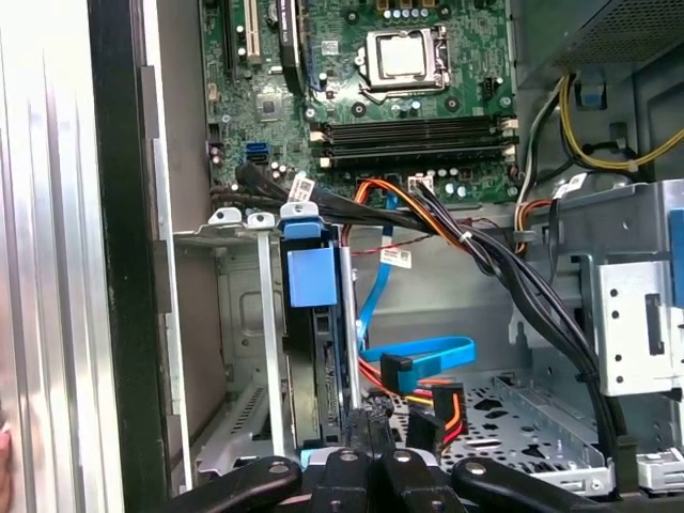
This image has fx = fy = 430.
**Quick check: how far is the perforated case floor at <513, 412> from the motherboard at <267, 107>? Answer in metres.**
0.287 m

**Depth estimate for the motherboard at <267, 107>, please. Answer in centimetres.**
33.1 cm

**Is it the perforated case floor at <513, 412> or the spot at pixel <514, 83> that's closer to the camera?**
The perforated case floor at <513, 412>

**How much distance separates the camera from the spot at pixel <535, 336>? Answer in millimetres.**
296 mm

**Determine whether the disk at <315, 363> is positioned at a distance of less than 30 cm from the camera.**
Yes

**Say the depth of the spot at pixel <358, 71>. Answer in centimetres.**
33.4 cm

